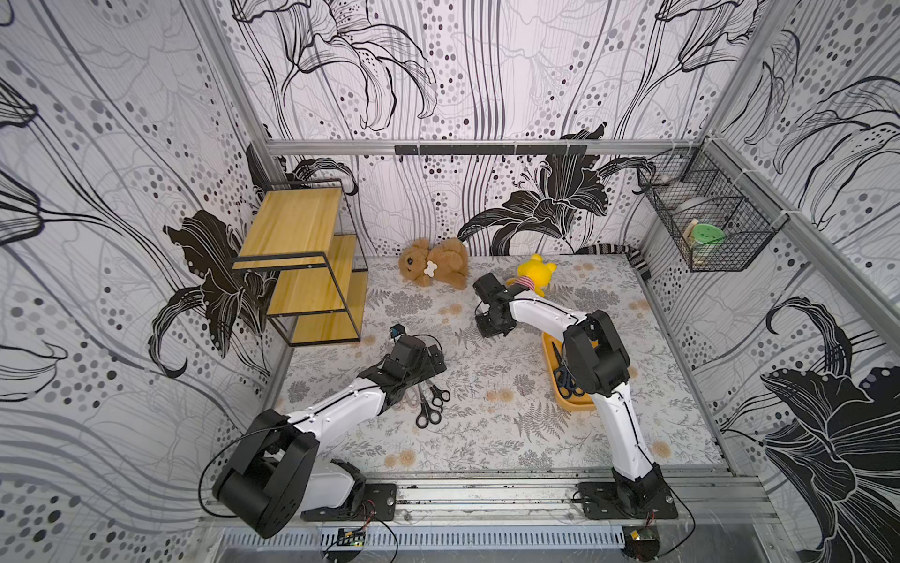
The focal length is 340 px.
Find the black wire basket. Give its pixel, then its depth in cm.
(719, 220), 82.8 cm
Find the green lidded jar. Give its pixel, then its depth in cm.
(703, 233), 81.2 cm
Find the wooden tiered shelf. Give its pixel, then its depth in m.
(307, 234), 0.808 m
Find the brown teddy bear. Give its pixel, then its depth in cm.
(446, 264), 108.0 cm
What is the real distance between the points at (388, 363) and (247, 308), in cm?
46.5
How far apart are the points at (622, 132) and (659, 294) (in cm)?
55.8
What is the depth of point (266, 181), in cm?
97.9
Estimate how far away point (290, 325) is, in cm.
109.6
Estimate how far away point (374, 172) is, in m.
1.020
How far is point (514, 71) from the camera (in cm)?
81.5
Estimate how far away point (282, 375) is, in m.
0.977
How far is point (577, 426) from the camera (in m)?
0.861
